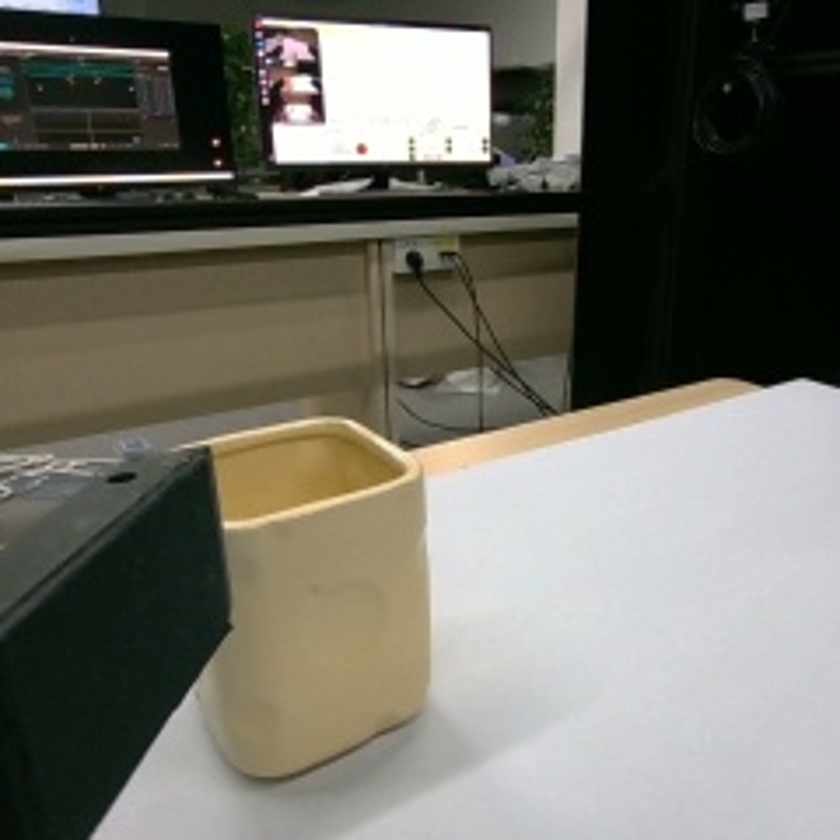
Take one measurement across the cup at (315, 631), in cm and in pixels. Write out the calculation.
Physical size ≈ 13.2 cm
Opposite edges: (315, 421), (315, 768)
Size in pixels = 768 − 421 = 347 px
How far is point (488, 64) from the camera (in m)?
1.96
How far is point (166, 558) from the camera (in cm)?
7.7
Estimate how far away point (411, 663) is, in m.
0.28
